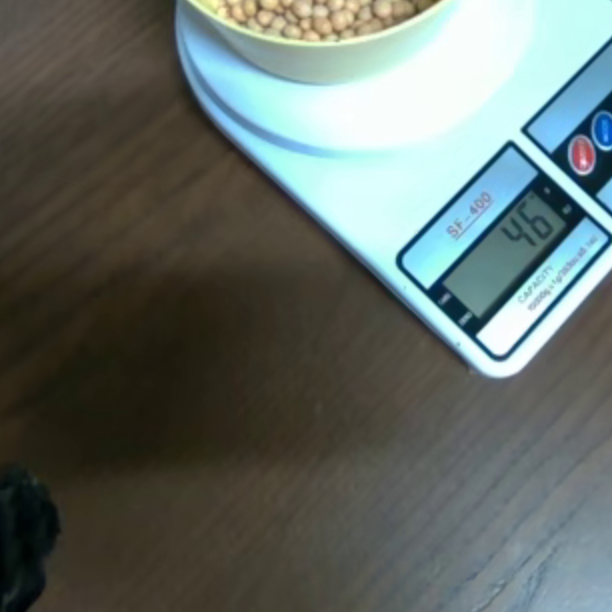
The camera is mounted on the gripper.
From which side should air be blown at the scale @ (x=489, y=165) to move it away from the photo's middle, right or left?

Left.

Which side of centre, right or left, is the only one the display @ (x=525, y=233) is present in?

Right.

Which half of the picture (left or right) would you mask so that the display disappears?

Right.

